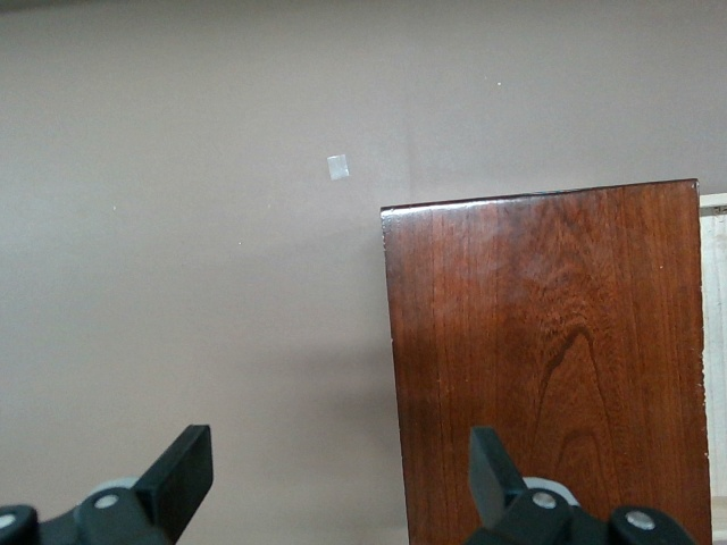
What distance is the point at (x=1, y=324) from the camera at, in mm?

approx. 621 mm

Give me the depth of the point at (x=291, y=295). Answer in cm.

approx. 59.1 cm

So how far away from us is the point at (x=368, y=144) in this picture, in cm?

approx. 56.9 cm

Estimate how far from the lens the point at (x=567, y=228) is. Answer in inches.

approx. 14.1 in

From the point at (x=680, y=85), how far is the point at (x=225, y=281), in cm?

approx. 62.9 cm

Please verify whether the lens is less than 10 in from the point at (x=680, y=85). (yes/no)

no

